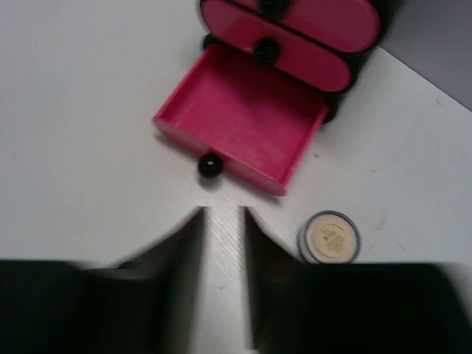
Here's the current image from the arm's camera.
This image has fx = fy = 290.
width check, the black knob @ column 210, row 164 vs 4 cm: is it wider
no
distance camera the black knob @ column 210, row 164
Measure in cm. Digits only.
31.9
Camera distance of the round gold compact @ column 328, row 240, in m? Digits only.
0.304
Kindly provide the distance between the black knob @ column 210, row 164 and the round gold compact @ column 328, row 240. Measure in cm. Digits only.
15.0
